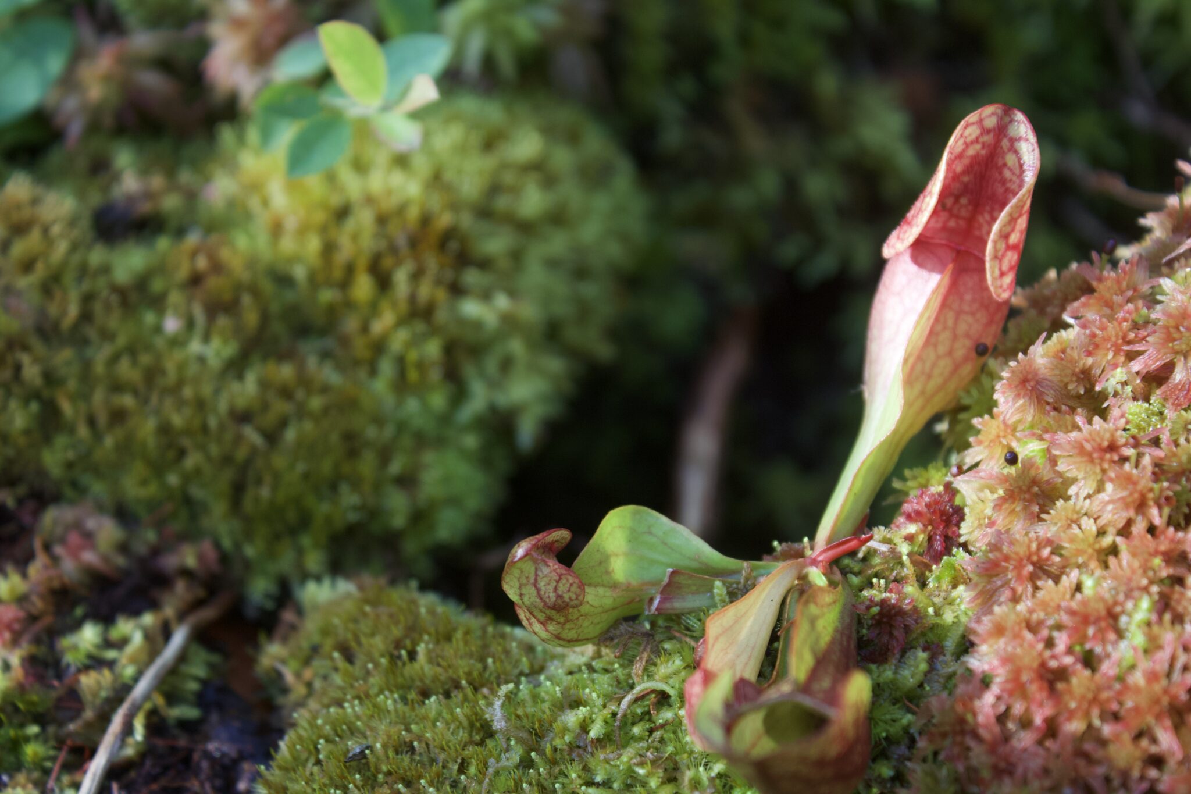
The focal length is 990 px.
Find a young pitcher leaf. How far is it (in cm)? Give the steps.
Location: (938, 294)
Opposite edges: (838, 537), (1013, 109)
Apparent size = sqrt((1013 - 838)^2 + (537 - 109)^2) = 462 px
Actual size: about 6.7 cm
Distance from the camera = focal length * actual size / apparent size = 990 * 6.7 / 462 = 14.4 cm
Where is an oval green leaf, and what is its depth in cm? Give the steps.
Location: (355, 61)
Opposite edges: (331, 21), (379, 104)
Apparent size = sqrt((379 - 331)^2 + (104 - 21)^2) = 96 px
Actual size: about 1.8 cm
Distance from the camera = focal length * actual size / apparent size = 990 * 1.8 / 96 = 18.6 cm
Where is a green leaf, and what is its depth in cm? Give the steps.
Location: (612, 576)
Opposite edges: (507, 593), (772, 565)
Apparent size = sqrt((772 - 507)^2 + (593 - 565)^2) = 266 px
Actual size: about 3.7 cm
Distance from the camera = focal length * actual size / apparent size = 990 * 3.7 / 266 = 13.8 cm
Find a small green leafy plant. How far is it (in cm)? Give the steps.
Location: (346, 93)
Opposite edges: (256, 131), (449, 53)
Apparent size = sqrt((449 - 256)^2 + (131 - 53)^2) = 208 px
Actual size: about 4.2 cm
Distance from the camera = focal length * actual size / apparent size = 990 * 4.2 / 208 = 20.0 cm
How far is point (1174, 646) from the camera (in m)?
0.11
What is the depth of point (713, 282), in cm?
29.6
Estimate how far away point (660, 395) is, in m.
0.30
